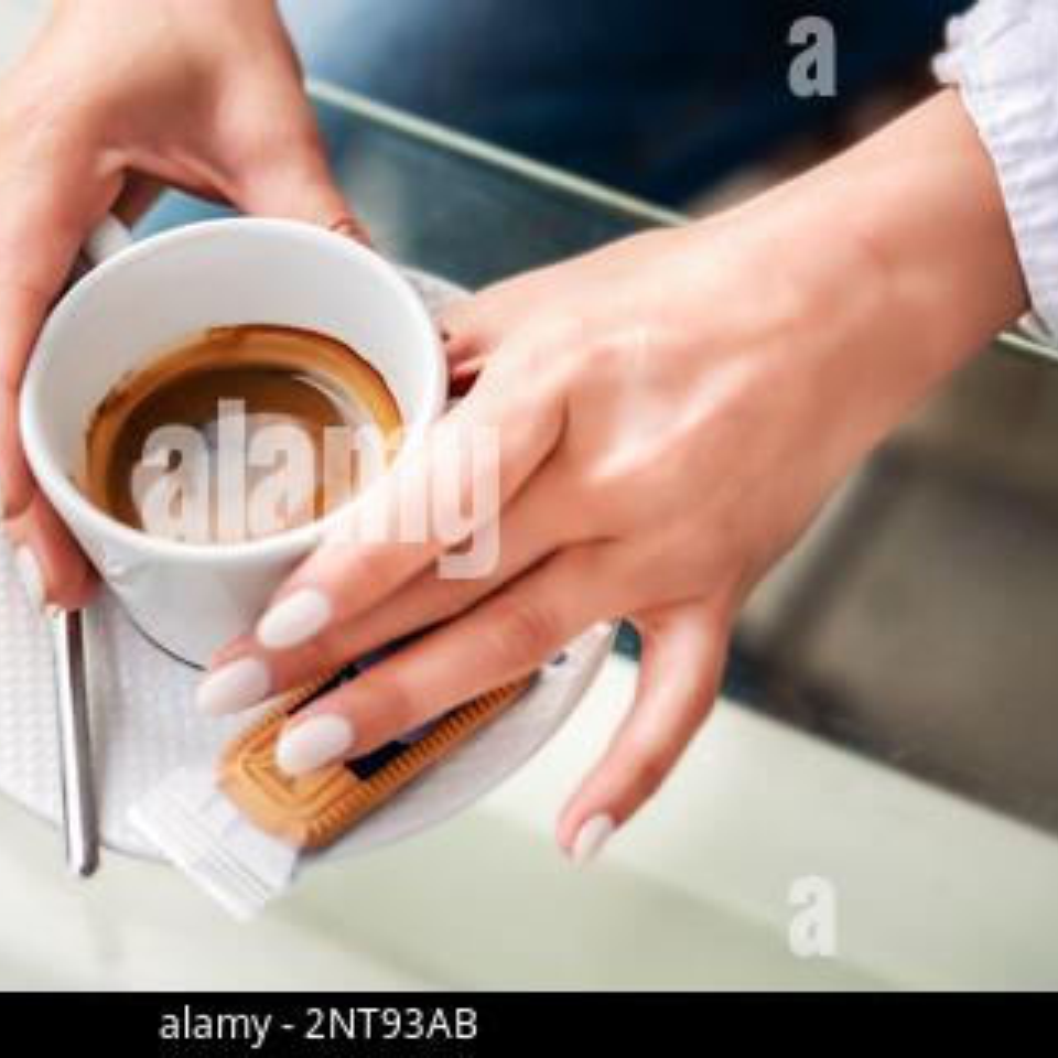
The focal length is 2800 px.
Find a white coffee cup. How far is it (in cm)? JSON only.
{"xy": [170, 315], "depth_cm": 54.3}
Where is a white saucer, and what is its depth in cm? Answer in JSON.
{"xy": [130, 679], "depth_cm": 56.0}
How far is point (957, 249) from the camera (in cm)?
54.3
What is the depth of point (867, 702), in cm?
62.3
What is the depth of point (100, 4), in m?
0.588
